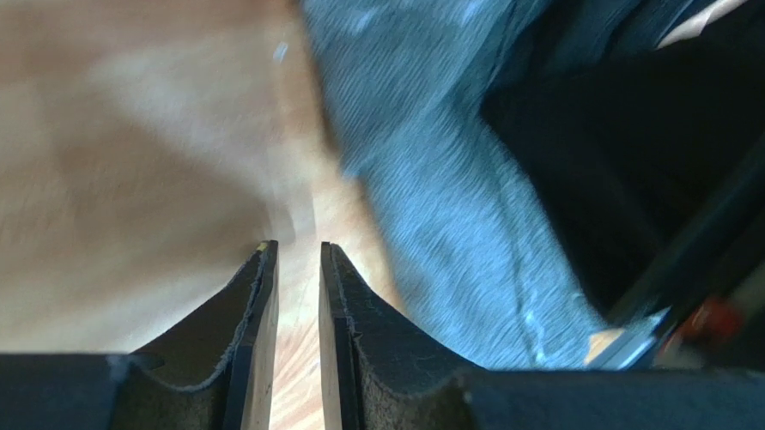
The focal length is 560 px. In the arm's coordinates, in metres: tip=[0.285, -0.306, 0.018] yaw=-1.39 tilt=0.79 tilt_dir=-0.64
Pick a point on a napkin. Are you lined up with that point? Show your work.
Napkin: pixel (441, 221)
Going straight down, the gripper lands at: (278, 244)
Gap right in the picture ≈ 0.055 m
Gap up in the picture ≈ -0.003 m
Picture right, in the arm's axes = (cos(yaw), sin(yaw)) = (cos(-1.39), sin(-1.39)) = (0.180, -0.984)
Picture up, in the arm's axes = (-sin(yaw), cos(yaw)) = (0.984, 0.180)
Move = gap right × picture right + gap up × picture up = 0.055 × (0.180, -0.984) + (-0.003) × (0.984, 0.180) = (0.007, -0.055) m
Target = tip + move = (0.285, -0.306) + (0.007, -0.055) = (0.292, -0.361) m
Distance to move = √(0.007² + (-0.055)²) = 0.055 m
Lined up (within 0.02 m)? 0.055 ≥ 0.02, so no
